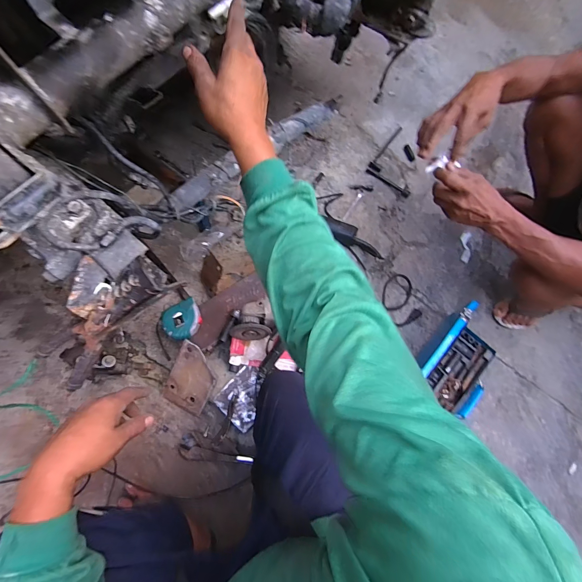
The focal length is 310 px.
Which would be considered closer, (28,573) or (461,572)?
(461,572)

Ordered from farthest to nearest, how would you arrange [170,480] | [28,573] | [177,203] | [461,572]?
[170,480] > [177,203] > [28,573] > [461,572]

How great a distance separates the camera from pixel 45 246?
437 mm

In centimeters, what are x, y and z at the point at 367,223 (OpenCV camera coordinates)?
(24.9, -21.9, 102.2)

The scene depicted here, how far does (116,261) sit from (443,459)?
1.418ft

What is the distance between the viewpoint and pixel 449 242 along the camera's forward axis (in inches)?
41.56

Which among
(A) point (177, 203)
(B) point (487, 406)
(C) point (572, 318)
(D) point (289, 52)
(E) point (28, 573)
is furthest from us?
(D) point (289, 52)

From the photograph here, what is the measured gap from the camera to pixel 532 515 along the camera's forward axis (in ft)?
0.518

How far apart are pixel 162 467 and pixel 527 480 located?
0.960 meters

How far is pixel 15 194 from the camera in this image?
30.6cm

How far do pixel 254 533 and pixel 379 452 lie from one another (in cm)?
42.3

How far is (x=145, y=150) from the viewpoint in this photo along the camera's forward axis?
105.5 centimetres

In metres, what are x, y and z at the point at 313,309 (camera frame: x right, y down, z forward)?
(0.024, 0.020, 0.339)

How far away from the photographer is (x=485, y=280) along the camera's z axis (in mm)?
1009

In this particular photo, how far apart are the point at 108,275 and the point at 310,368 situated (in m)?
0.318

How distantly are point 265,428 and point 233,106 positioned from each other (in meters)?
0.583

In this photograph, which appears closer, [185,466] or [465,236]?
[185,466]

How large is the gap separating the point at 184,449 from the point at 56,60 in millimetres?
792

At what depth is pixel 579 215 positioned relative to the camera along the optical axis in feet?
2.761

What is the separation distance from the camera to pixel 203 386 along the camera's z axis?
2.582ft

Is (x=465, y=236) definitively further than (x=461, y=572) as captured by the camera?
Yes

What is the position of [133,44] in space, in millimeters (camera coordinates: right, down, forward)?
(-178, -278, 356)

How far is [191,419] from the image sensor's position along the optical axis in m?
0.814
